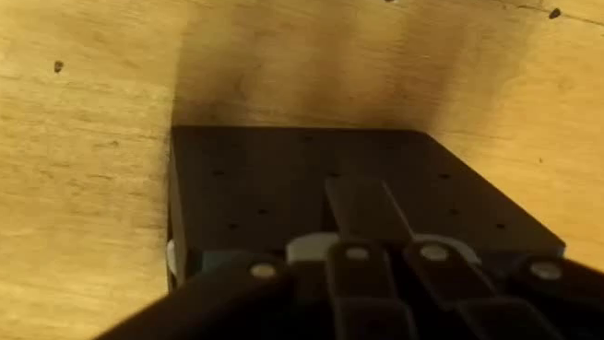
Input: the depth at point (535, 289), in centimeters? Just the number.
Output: 12.2
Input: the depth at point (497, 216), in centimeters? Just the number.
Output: 26.9
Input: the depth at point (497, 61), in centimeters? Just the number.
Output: 36.6
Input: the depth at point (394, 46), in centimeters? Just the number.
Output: 35.0
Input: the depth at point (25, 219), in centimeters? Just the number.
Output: 34.0
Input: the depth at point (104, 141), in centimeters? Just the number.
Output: 33.4
